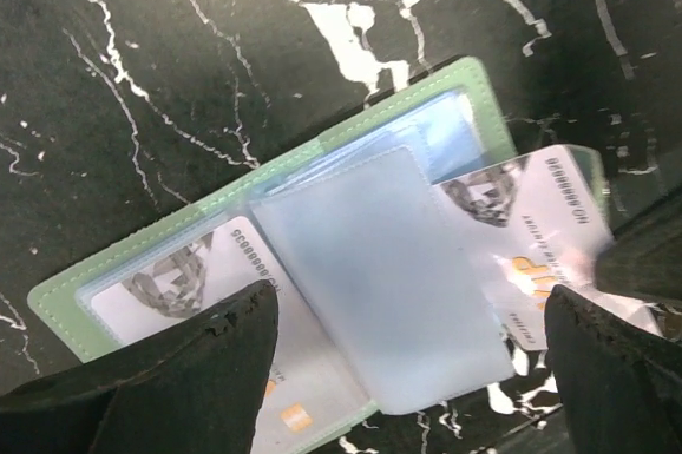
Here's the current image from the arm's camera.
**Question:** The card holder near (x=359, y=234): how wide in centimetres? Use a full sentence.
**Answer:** The card holder near (x=359, y=234) is approximately 5.2 cm in width.

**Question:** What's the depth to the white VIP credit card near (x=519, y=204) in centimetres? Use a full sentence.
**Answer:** The white VIP credit card near (x=519, y=204) sits 15.7 cm from the camera.

